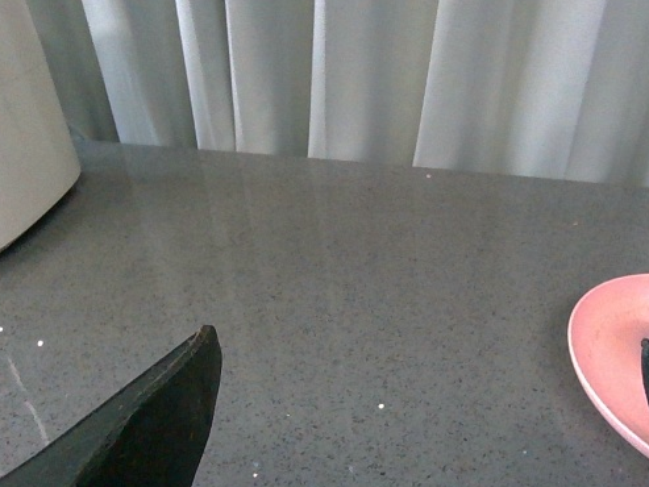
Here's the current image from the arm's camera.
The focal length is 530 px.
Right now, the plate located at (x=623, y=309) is 420 mm from the gripper tips.
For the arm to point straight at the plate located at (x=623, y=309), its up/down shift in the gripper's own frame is 218 mm down.
